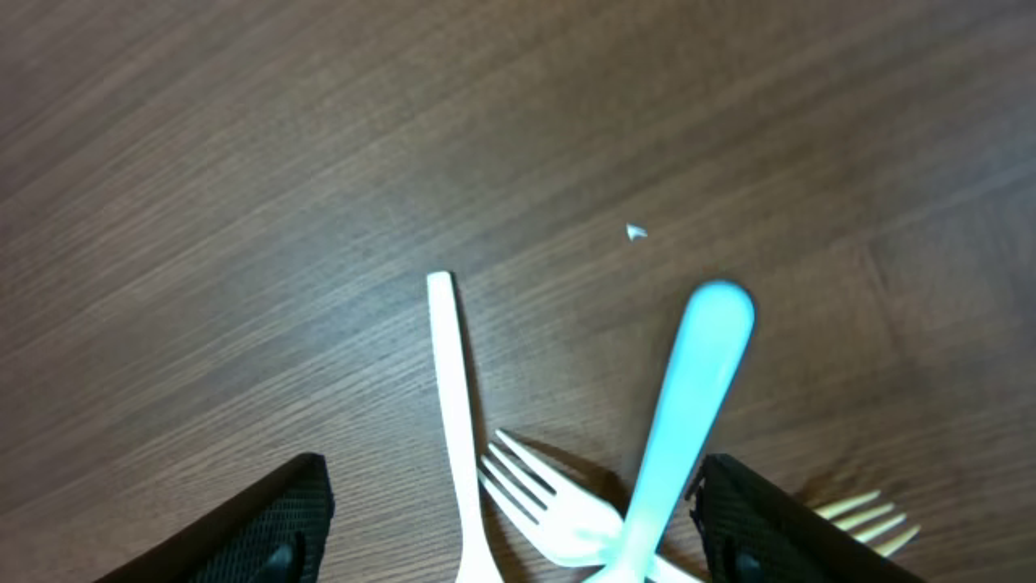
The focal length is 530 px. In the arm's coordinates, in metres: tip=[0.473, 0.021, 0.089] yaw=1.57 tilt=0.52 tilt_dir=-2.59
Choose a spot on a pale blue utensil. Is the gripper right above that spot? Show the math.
Pale blue utensil: pixel (714, 332)
Going straight down, the gripper lands at: (595, 383)
Error right in the picture ≈ 0.040 m
Error up in the picture ≈ 0.020 m
Picture right, in the arm's axes = (cos(yaw), sin(yaw)) = (cos(1.57), sin(1.57)) = (0.001, 1.000)
Picture up, in the arm's axes = (-sin(yaw), cos(yaw)) = (-1.000, 0.001)
Move = error right × picture right + error up × picture up = 0.040 × (0.001, 1.000) + 0.020 × (-1.000, 0.001) = (-0.020, 0.040) m
New position = tip + move = (0.473, 0.021) + (-0.020, 0.040) = (0.453, 0.061) m
Distance to move = √((-0.020)² + 0.040²) = 0.045 m
Lined up (within 0.02 m)? 0.045 ≥ 0.02, so no
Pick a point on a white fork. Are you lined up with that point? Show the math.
White fork: pixel (573, 527)
Going straight down, the gripper lands at: (595, 383)
Error right in the picture ≈ -0.005 m
Error up in the picture ≈ -0.047 m
Picture right, in the arm's axes = (cos(yaw), sin(yaw)) = (cos(1.57), sin(1.57)) = (0.001, 1.000)
Picture up, in the arm's axes = (-sin(yaw), cos(yaw)) = (-1.000, 0.001)
Move = error right × picture right + error up × picture up = -0.005 × (0.001, 1.000) + (-0.047) × (-1.000, 0.001) = (0.047, -0.005) m
New position = tip + move = (0.473, 0.021) + (0.047, -0.005) = (0.520, 0.016) m
Distance to move = √(0.047² + (-0.005)²) = 0.047 m
Lined up (within 0.02 m)? 0.047 ≥ 0.02, so no
